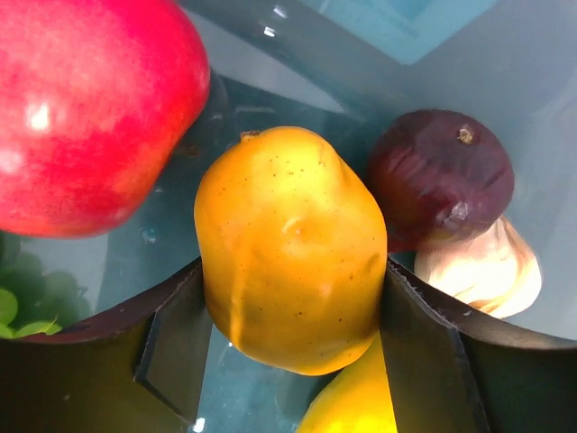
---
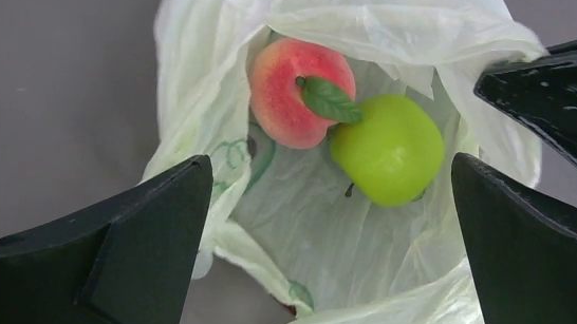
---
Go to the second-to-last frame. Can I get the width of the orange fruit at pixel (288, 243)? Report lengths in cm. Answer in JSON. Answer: {"estimate_cm": 5.8}
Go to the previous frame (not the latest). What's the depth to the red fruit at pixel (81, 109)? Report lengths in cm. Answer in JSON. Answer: {"estimate_cm": 7.6}
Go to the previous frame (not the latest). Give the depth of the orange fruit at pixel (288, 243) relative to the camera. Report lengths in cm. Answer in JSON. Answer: {"estimate_cm": 9.6}
